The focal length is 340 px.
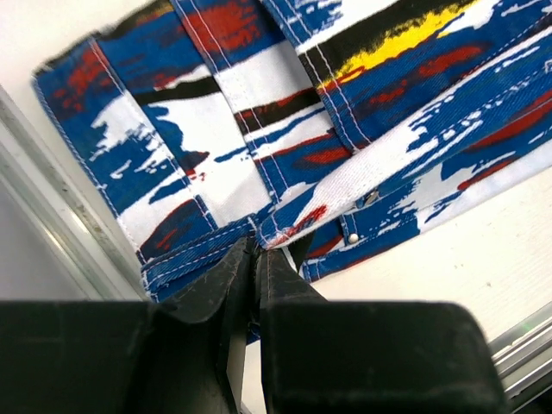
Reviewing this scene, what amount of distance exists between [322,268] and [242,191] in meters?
0.076

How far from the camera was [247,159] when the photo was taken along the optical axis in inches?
8.51

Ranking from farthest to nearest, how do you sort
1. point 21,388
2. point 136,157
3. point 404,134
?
point 136,157
point 404,134
point 21,388

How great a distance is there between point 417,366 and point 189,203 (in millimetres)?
194

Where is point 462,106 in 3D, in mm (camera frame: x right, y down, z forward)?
(94, -51, 163)

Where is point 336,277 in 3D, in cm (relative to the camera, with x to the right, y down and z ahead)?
(5.0, 4.9, 25.0)

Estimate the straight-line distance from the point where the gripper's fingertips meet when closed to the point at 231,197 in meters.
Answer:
0.073

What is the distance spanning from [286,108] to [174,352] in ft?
0.617

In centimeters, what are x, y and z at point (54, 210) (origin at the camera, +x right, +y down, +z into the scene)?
(-14.2, 0.0, 22.3)

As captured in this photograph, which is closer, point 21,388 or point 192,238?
point 21,388

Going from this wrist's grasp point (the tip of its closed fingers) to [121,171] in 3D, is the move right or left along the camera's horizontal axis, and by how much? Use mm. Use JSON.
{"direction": "left", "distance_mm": 86}

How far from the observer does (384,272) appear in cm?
25.4

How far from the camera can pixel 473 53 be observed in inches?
7.45

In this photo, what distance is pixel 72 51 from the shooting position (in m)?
0.197

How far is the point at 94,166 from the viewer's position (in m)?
0.206

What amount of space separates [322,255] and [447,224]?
0.103m

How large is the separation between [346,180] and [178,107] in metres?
0.116

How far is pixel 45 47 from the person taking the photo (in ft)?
0.672

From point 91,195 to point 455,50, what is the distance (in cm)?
24.0

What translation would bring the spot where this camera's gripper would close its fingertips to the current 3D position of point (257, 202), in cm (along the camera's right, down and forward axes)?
(-0.2, -2.2, 6.6)

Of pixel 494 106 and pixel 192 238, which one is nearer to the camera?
pixel 494 106

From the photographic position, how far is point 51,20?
203 millimetres

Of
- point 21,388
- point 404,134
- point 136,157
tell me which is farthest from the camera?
point 136,157

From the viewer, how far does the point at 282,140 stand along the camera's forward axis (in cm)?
21.5

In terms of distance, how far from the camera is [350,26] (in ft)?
0.613

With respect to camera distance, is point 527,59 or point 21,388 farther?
point 527,59

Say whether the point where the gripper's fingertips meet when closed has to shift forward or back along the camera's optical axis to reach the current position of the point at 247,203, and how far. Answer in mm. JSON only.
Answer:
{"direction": "forward", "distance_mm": 66}
